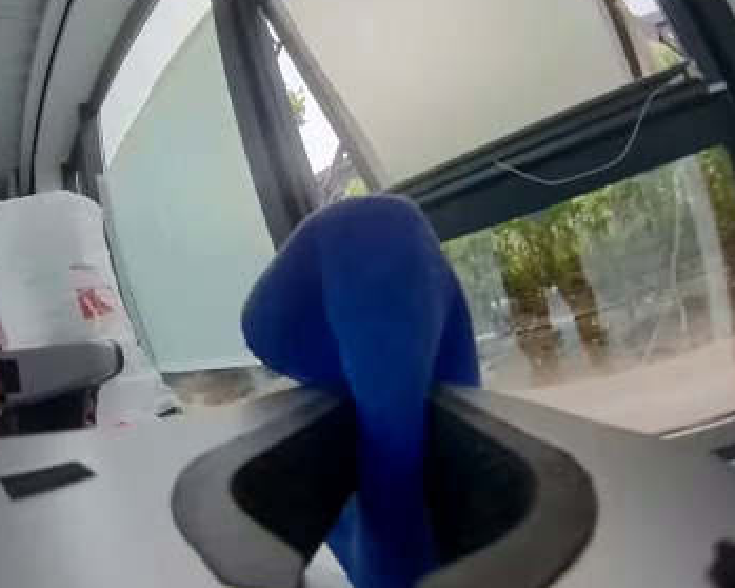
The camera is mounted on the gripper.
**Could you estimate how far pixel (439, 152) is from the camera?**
Approximately 74.2 cm

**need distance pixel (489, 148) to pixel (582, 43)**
Approximately 40.8 cm

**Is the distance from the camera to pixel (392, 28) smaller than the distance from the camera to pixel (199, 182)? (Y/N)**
Y

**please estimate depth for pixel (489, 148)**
Approximately 45.8 cm

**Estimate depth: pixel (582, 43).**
Approximately 46.7 cm

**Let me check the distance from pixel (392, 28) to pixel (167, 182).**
Approximately 109.0 cm

